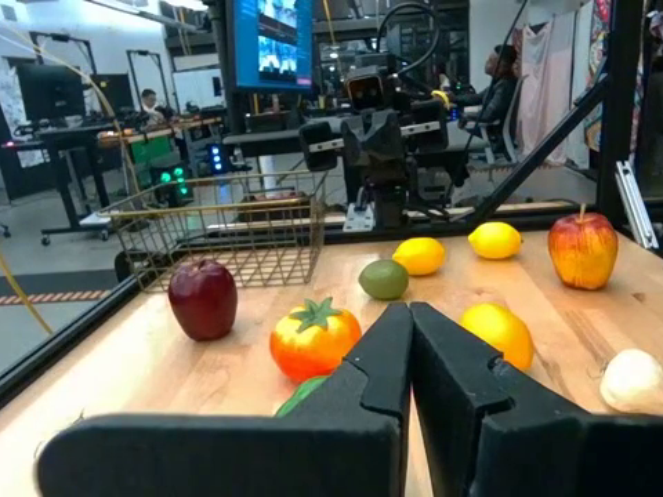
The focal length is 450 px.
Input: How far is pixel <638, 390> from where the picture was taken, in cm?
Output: It's roughly 29.0 centimetres from the lens.
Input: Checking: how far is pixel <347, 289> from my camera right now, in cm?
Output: Close to 54.3 centimetres.
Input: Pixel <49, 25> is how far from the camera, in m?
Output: It's roughly 4.447 metres from the lens.
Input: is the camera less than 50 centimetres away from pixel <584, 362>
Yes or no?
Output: Yes.
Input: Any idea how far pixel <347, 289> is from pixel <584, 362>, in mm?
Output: About 272 millimetres.
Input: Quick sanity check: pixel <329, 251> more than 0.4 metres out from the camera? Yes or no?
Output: Yes.
